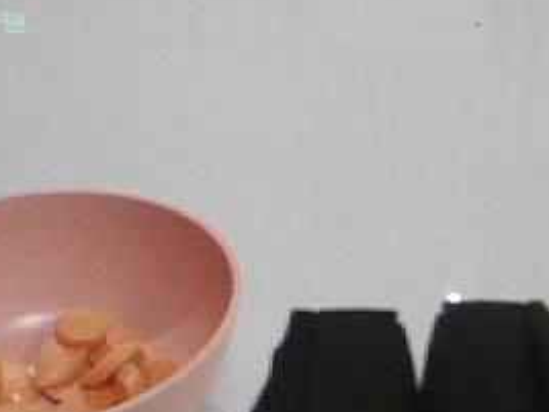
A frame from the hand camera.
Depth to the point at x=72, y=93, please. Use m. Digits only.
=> 0.629
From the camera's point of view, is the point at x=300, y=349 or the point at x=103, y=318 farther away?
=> point at x=103, y=318
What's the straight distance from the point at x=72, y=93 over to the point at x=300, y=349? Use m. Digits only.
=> 0.542
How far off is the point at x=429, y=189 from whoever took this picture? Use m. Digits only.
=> 0.529
